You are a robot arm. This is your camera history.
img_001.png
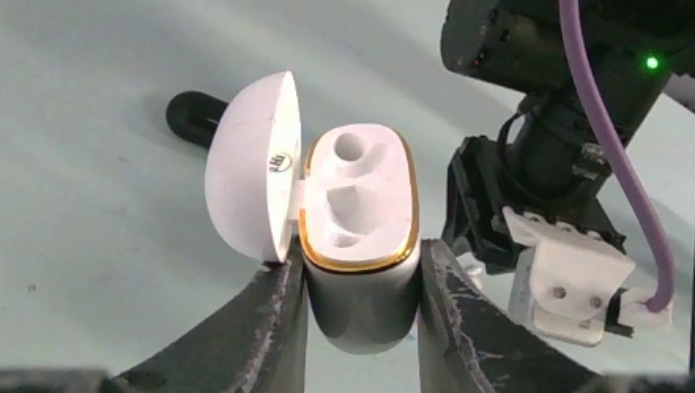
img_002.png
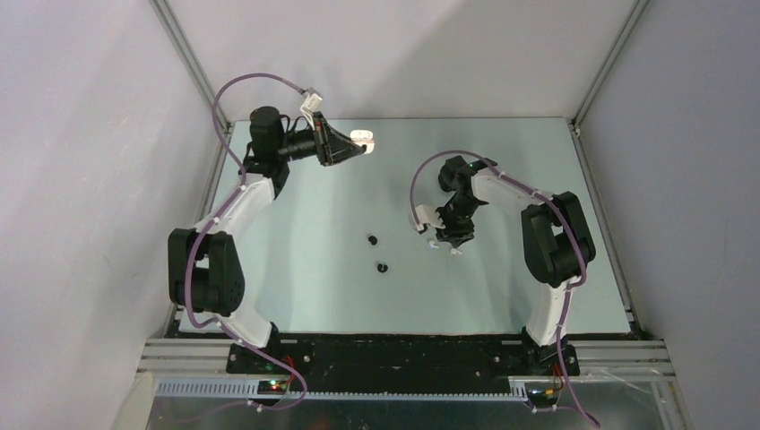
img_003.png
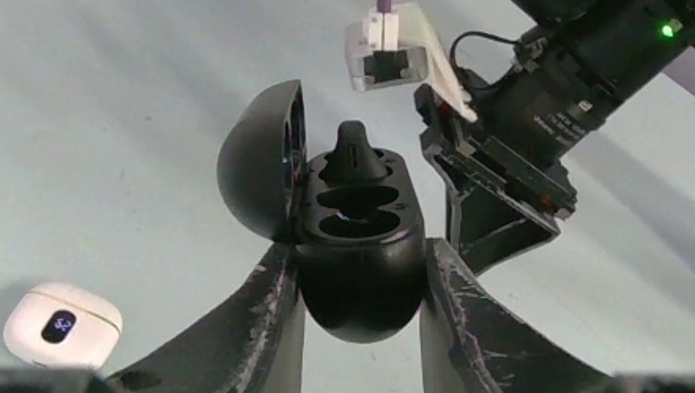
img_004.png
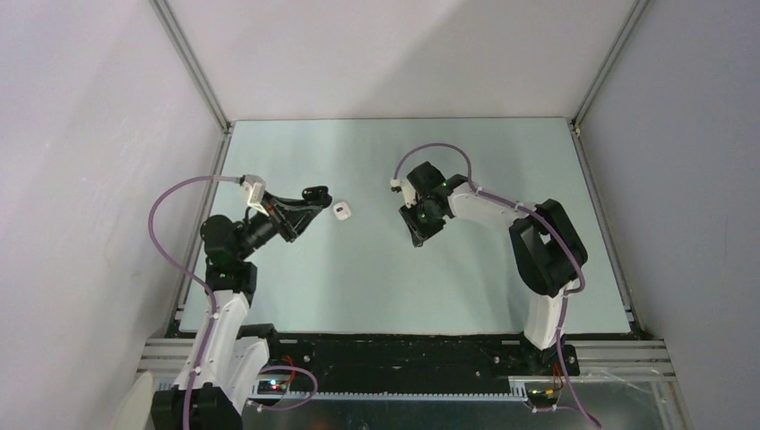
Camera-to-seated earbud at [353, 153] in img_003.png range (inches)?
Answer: about 5.7 in
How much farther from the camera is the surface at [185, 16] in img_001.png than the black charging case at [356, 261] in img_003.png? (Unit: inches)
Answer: 17.0 in
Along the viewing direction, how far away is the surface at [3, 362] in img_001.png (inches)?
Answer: about 14.6 in
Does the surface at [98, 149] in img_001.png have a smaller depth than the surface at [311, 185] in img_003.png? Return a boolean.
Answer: false
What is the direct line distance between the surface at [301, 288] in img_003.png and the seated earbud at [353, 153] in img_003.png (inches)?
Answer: about 1.4 in
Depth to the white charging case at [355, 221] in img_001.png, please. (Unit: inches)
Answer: about 5.0 in
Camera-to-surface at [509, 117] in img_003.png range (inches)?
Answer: about 14.2 in
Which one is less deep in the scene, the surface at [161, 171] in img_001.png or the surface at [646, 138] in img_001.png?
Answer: the surface at [161, 171] in img_001.png
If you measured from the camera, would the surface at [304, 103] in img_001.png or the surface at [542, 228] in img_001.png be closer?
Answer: the surface at [542, 228] in img_001.png
